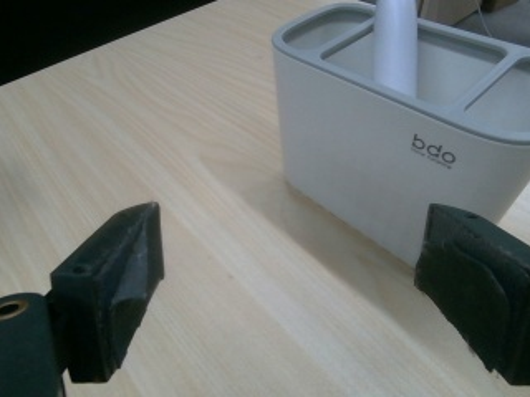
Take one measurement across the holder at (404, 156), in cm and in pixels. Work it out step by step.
Real size ≈ 14.8 cm
Opposite edges: (287, 25), (526, 186)
Size in pixels = √((526 - 287)² + (186 - 25)²) = 288 px
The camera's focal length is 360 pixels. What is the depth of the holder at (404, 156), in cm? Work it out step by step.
Depth = focal length × real size / size in pixels = 360 × 14.8 / 288 = 18.5 cm
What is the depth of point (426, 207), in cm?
17.9
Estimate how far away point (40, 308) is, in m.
0.061
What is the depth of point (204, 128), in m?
0.333
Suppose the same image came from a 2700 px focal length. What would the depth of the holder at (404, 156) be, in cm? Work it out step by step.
Depth = focal length × real size / size in pixels = 2700 × 14.8 / 288 = 138.8 cm
